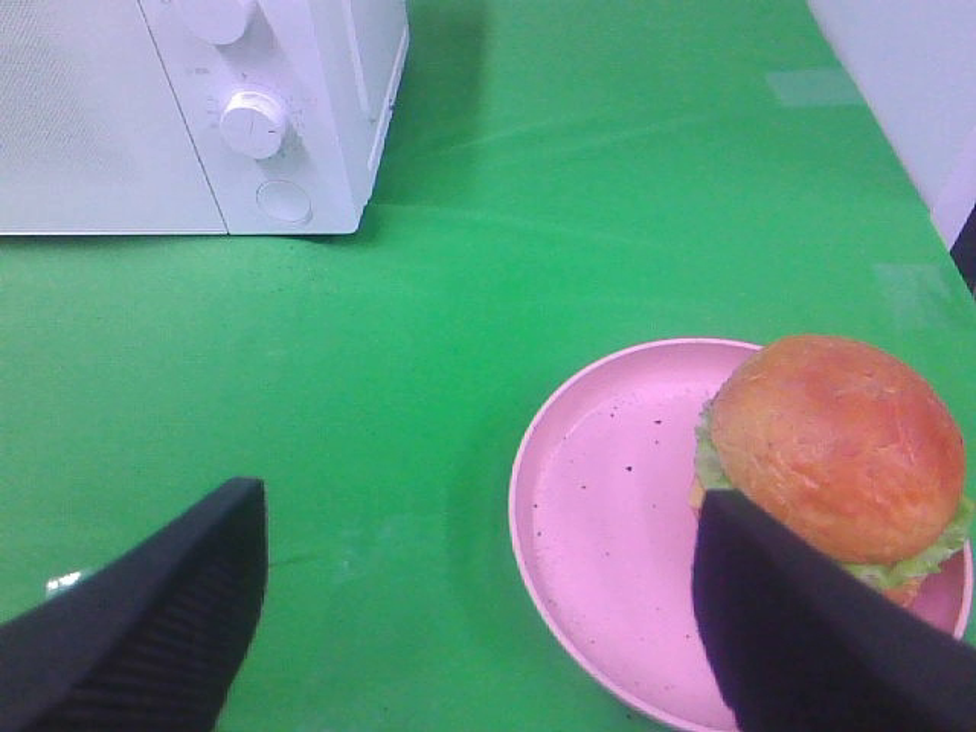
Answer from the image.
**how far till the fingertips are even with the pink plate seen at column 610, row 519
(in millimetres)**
approximately 225 millimetres

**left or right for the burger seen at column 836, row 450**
right

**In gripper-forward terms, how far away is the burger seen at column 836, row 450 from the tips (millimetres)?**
approximately 169 millimetres

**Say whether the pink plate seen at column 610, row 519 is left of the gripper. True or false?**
false

